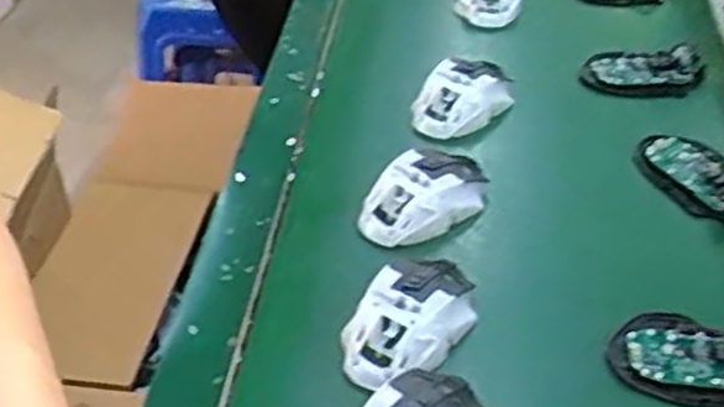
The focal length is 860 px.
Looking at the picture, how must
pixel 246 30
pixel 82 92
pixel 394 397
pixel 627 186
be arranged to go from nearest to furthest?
pixel 394 397 < pixel 627 186 < pixel 246 30 < pixel 82 92

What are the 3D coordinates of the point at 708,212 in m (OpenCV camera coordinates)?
(0.273, 0.007, 0.679)

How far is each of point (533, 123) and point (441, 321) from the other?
10.78 inches

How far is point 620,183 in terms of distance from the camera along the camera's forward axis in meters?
0.705

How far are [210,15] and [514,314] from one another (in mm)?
1076

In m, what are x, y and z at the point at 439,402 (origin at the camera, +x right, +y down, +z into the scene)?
(0.046, 0.117, 0.508)

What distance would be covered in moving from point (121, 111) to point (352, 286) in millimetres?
1505

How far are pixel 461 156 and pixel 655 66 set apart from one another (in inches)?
9.78

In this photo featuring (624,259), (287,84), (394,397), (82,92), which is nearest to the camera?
(394,397)

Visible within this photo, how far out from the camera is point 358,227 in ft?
2.172

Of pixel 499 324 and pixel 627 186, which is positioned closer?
pixel 499 324

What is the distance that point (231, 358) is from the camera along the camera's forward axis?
1.888 feet

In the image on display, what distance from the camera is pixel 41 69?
210.6 centimetres

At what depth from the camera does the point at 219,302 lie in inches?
23.97

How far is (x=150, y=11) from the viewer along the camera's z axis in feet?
5.133

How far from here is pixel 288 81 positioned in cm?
81.3

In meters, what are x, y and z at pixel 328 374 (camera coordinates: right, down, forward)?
(-0.022, 0.113, 0.570)

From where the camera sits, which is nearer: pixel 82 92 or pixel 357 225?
pixel 357 225

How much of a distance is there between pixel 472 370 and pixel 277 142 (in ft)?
0.917

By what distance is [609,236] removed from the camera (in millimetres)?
658

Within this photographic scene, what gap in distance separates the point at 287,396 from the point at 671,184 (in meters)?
0.357

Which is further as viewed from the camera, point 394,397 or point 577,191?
point 577,191

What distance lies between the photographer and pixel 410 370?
546mm
